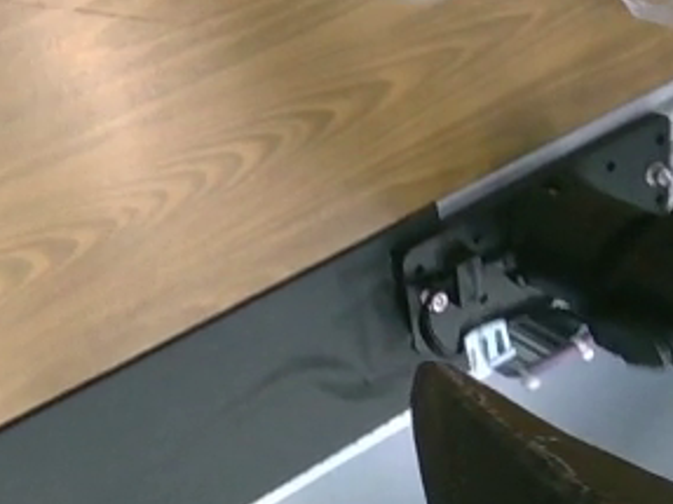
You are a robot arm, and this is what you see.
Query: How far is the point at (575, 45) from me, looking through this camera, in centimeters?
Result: 52.9
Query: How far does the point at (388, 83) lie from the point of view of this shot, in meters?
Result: 0.463
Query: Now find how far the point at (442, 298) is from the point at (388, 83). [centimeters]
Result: 12.4
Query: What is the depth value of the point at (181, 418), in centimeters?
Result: 45.7
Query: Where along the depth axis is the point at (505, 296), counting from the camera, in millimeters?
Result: 553
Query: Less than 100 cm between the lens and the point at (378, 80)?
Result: yes
